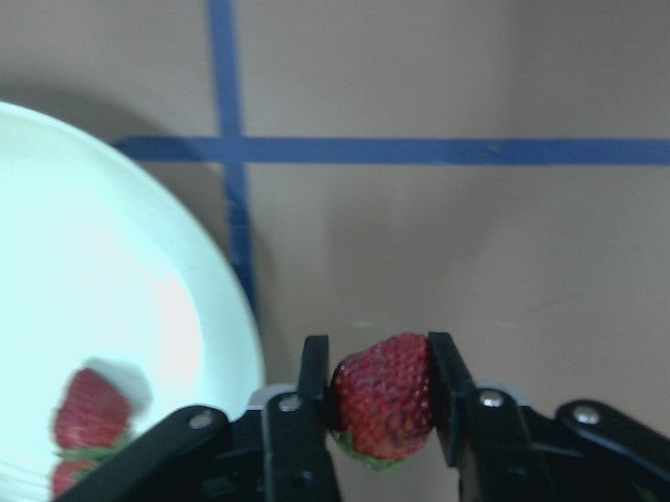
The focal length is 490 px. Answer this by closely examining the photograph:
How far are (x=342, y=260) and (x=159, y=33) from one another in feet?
0.356

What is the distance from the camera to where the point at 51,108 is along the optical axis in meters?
0.186

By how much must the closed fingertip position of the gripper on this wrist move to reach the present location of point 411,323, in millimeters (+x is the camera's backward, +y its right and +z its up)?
(-51, 18, 6)

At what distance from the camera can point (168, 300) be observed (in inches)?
7.92

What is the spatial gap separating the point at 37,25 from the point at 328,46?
106mm

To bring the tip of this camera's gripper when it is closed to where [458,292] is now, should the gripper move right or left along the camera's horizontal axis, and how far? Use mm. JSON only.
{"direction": "right", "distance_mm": 36}

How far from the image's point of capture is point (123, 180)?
0.173 m

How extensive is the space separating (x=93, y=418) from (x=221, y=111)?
0.456 ft

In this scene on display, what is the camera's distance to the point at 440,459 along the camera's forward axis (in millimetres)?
86

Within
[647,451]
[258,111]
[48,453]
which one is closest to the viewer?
[647,451]

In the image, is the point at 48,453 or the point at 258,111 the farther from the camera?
the point at 48,453

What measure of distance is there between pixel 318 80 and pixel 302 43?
14mm

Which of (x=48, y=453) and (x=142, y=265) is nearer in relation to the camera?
(x=142, y=265)

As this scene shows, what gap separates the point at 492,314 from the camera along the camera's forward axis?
20.7 centimetres

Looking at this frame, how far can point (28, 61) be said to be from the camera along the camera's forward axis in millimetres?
181

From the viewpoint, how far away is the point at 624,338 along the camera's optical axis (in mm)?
209

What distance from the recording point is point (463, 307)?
0.207 m

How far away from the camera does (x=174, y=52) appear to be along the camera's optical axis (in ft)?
0.584

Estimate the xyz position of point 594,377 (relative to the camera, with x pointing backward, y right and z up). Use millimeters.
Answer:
(-215, 110, -57)

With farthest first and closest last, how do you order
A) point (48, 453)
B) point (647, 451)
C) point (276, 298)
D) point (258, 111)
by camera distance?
1. point (48, 453)
2. point (276, 298)
3. point (258, 111)
4. point (647, 451)

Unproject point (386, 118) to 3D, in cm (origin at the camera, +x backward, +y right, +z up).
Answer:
(-18.3, 1.6, 4.9)

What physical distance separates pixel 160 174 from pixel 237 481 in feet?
0.441

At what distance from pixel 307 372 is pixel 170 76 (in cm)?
12.3

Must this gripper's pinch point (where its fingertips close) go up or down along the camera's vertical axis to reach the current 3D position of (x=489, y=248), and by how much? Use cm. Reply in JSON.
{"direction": "up", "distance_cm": 3.9}

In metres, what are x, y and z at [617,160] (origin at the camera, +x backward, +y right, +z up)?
(-0.185, 0.104, 0.033)

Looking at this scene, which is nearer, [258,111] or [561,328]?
[258,111]

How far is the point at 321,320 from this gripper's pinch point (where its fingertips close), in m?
0.056
